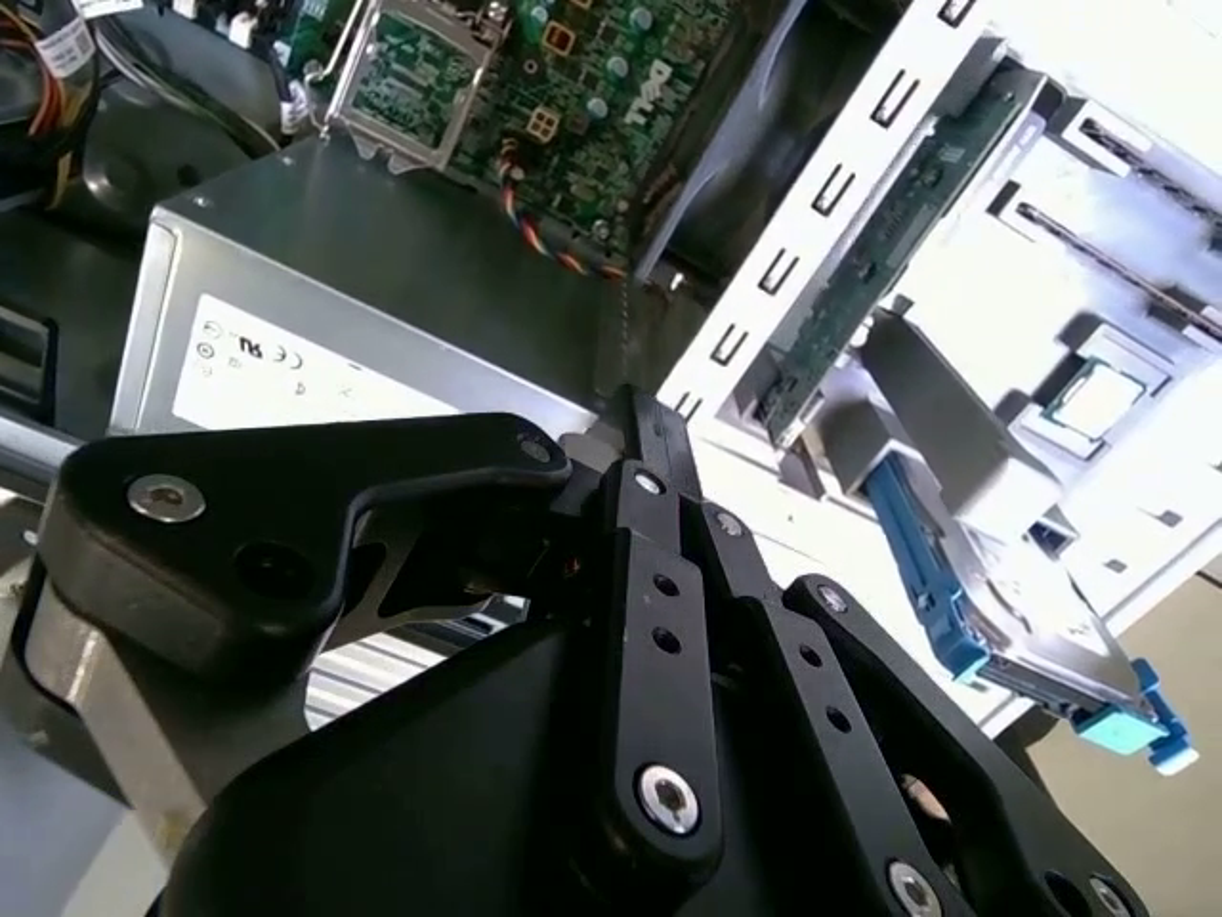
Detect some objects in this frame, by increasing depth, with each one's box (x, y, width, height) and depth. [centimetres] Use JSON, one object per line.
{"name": "green motherboard", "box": [762, 71, 282, 374], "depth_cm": 28.1}
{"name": "multicolored wire bundle", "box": [0, 6, 99, 202], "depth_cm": 28.3}
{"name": "multicolored wire bundle", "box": [92, 15, 189, 144], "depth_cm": 28.7}
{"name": "green circuit board", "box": [353, 13, 122, 136], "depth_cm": 30.4}
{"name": "green motherboard", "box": [284, 0, 457, 260], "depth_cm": 30.7}
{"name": "multicolored wire bundle", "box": [496, 138, 130, 143], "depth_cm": 31.4}

